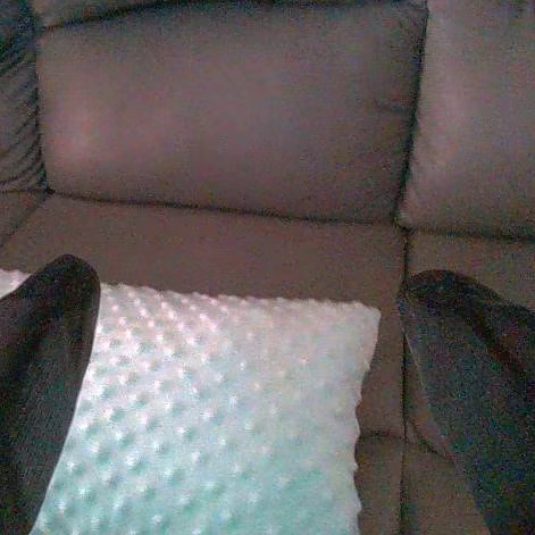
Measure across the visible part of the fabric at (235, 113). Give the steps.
Real size: about 51.6 cm
Edges: (41, 119), (412, 109)
Apparent size = sqrt((412 - 41)^2 + (119 - 109)^2) = 371 px
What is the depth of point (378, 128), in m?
0.542
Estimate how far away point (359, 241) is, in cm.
56.7
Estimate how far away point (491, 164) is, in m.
0.500
